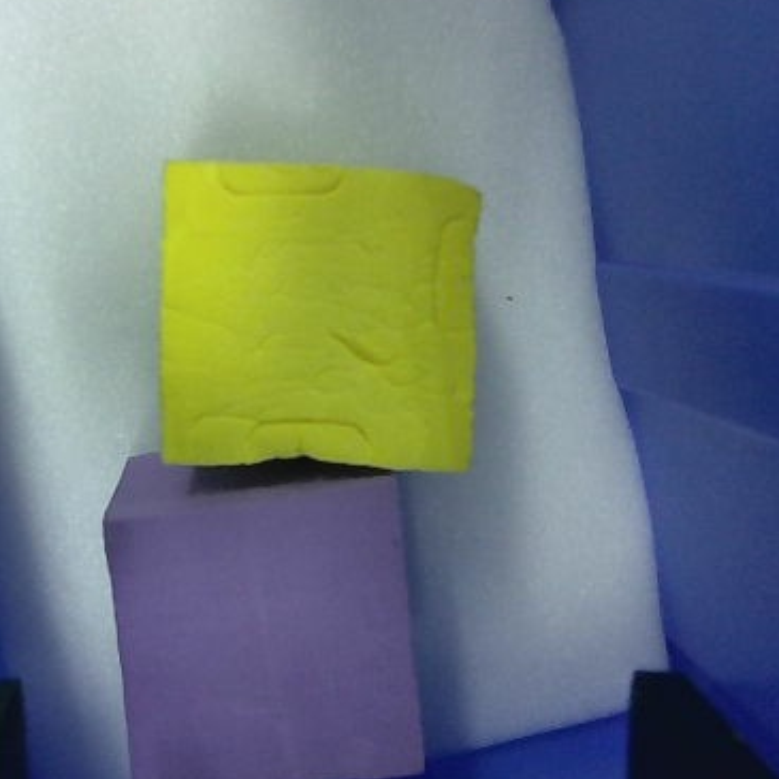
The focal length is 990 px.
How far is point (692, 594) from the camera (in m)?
0.238
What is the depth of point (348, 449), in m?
0.188
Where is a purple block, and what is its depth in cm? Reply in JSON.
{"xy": [267, 630], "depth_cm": 19.1}
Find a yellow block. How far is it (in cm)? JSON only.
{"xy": [319, 312], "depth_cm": 18.6}
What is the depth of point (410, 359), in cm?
18.7
